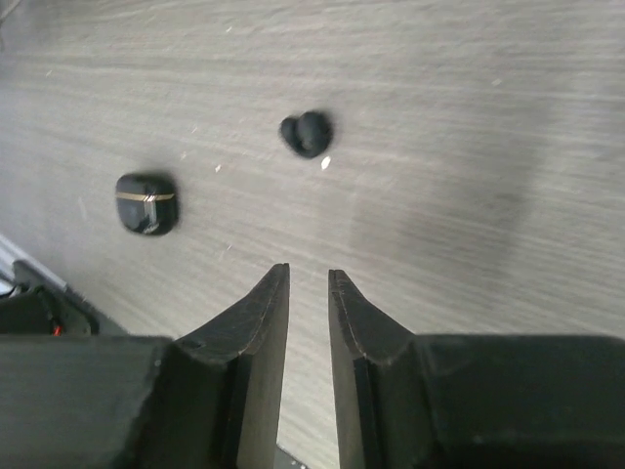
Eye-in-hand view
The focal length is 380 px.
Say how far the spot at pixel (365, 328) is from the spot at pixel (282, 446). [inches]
7.6 in
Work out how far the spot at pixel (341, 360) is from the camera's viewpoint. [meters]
0.085 m
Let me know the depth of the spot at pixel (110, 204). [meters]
0.323 m
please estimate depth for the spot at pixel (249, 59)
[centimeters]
20.5 cm
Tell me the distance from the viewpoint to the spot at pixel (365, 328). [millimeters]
88 mm
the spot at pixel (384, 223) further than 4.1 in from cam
yes
